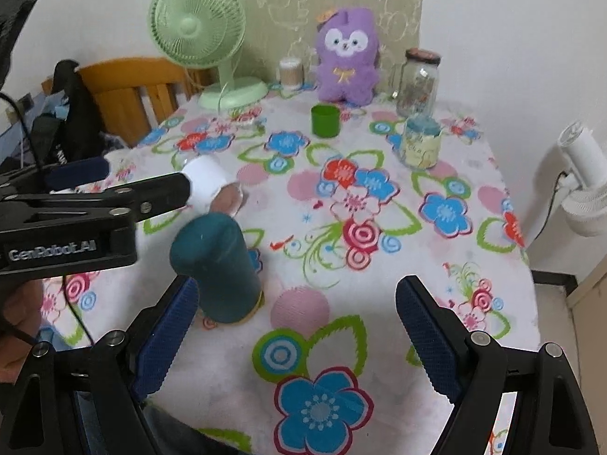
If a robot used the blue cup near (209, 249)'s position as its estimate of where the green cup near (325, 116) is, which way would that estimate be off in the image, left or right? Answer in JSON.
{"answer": "left"}

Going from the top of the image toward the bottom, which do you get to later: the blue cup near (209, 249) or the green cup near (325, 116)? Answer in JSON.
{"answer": "the blue cup"}

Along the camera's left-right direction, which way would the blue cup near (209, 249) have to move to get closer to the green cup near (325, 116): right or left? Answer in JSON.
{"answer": "right"}

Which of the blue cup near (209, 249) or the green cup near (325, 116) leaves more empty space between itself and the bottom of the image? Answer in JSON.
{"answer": "the green cup"}

